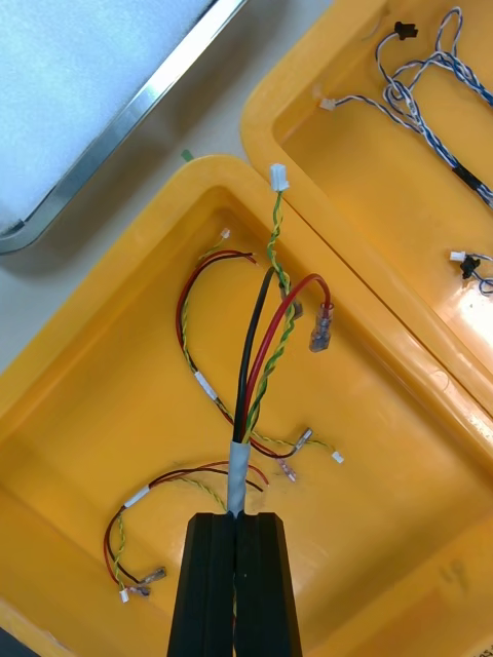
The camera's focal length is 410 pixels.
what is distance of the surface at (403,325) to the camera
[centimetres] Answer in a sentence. From the lens, the surface at (403,325) is about 20.8 cm away.
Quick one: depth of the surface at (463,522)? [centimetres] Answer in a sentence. Along the camera's viewing axis, the surface at (463,522) is 30.6 cm out.
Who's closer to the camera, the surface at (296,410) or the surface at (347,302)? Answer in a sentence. Between the surface at (296,410) and the surface at (347,302), the one more in the foreground is the surface at (347,302).
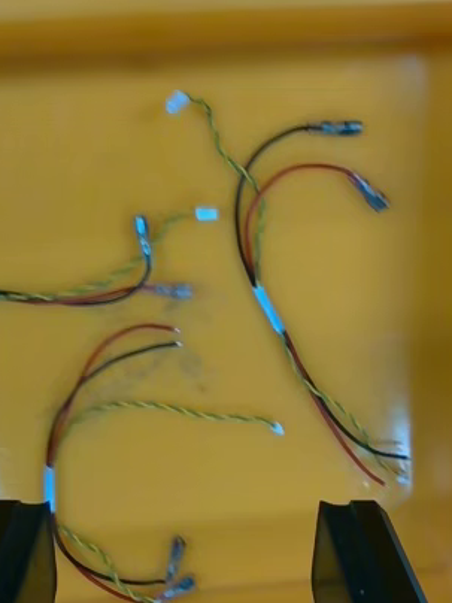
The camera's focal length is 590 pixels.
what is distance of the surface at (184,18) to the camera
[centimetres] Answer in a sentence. From the lens, the surface at (184,18) is about 17.3 cm away.
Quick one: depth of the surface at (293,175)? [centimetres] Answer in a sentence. Along the camera's viewing axis, the surface at (293,175) is 25.0 cm out.
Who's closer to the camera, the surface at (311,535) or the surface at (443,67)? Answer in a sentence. Between the surface at (311,535) and the surface at (443,67), the one more in the foreground is the surface at (443,67).
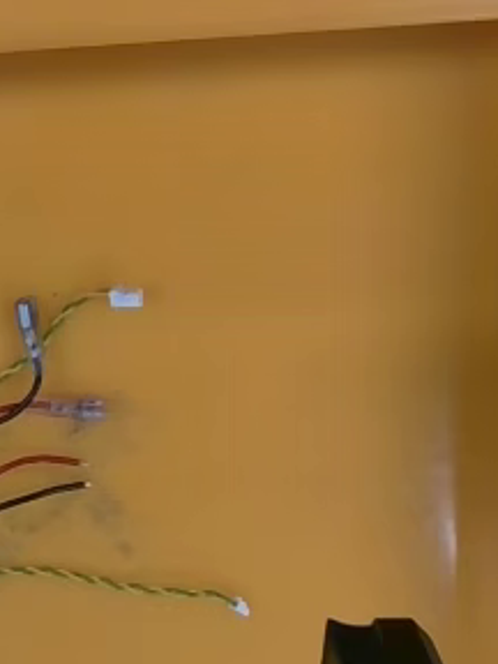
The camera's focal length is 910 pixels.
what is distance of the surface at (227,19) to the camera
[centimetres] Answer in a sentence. From the lens, the surface at (227,19) is about 17.1 cm away.
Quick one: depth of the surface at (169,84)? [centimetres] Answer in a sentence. Along the camera's viewing axis, the surface at (169,84) is 23.6 cm out.
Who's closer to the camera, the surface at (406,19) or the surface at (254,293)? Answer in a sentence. Between the surface at (406,19) and the surface at (254,293), the one more in the foreground is the surface at (406,19).
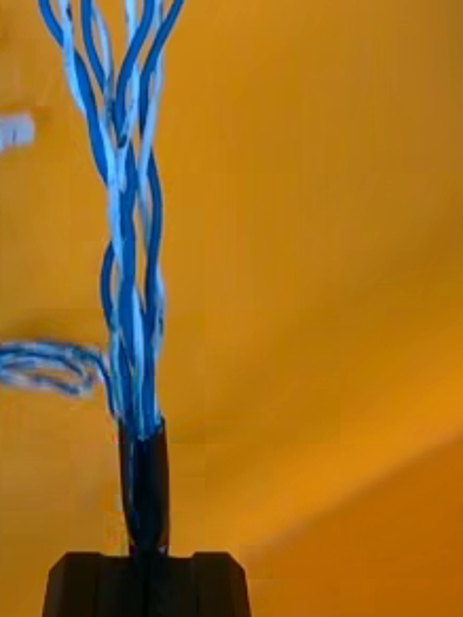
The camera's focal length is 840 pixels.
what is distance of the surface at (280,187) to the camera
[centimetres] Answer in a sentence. From the lens, the surface at (280,187) is about 16.5 cm away.
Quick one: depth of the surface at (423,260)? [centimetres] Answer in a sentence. Along the camera's viewing axis, the surface at (423,260) is 17.6 cm out.
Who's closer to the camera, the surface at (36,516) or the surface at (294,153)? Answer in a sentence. Between the surface at (36,516) and the surface at (294,153), the one more in the foreground is the surface at (294,153).
